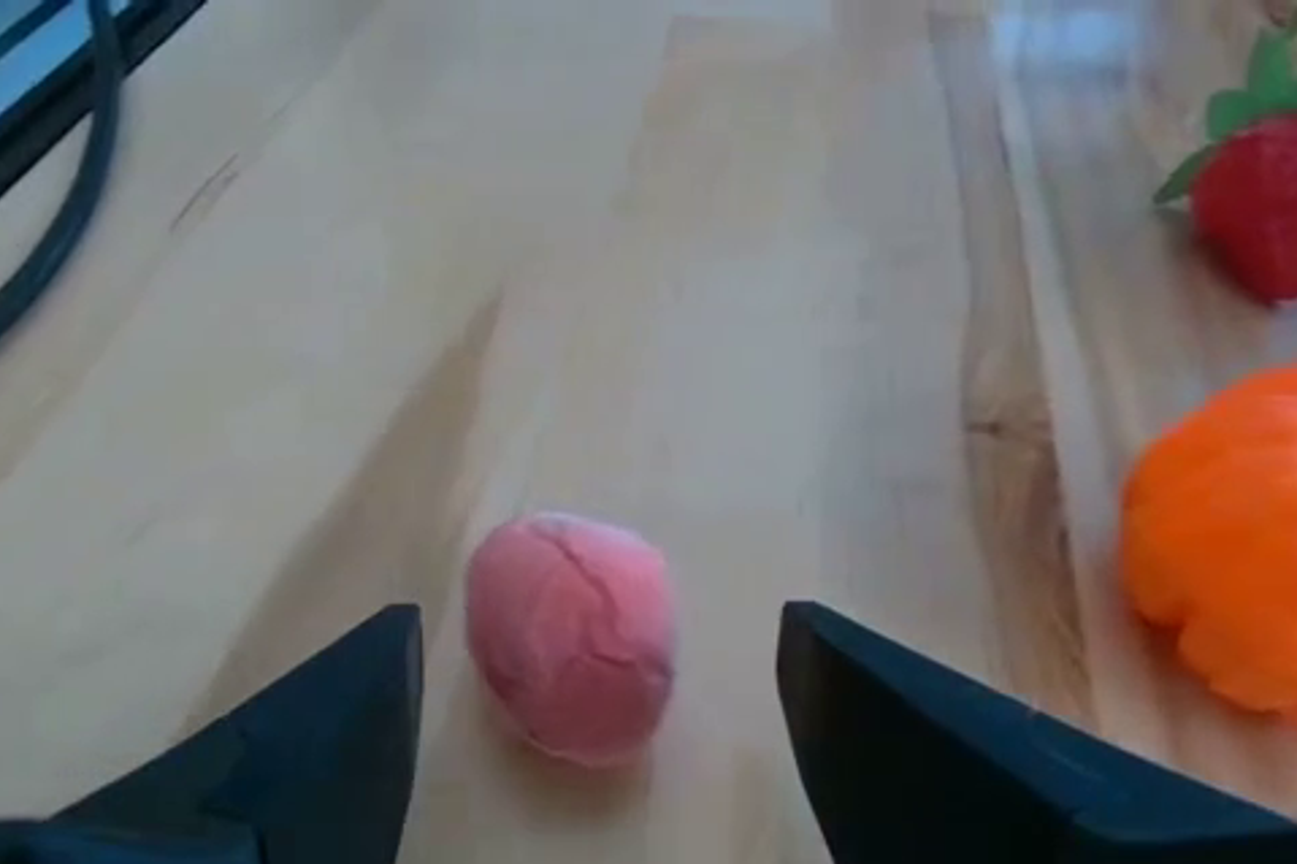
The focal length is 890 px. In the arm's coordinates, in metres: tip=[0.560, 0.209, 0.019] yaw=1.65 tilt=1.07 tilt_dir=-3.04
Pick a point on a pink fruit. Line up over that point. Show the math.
Pink fruit: at (575, 632)
Spot straight below the gripper: (605, 673)
Gap right in the picture ≈ -0.004 m
Gap up in the picture ≈ 0.004 m
Picture right, in the arm's axes = (cos(yaw), sin(yaw)) = (cos(1.65), sin(1.65)) = (-0.079, 0.997)
Picture up, in the arm's axes = (-sin(yaw), cos(yaw)) = (-0.997, -0.079)
Move = gap right × picture right + gap up × picture up = -0.004 × (-0.079, 0.997) + 0.004 × (-0.997, -0.079) = (-0.004, -0.004) m
Goal = tip + move = (0.560, 0.209) + (-0.004, -0.004) = (0.556, 0.205) m
Distance to move = √((-0.004)² + (-0.004)²) = 0.006 m
Lined up before the move (within 0.02 m)? 0.006 < 0.02, so yes
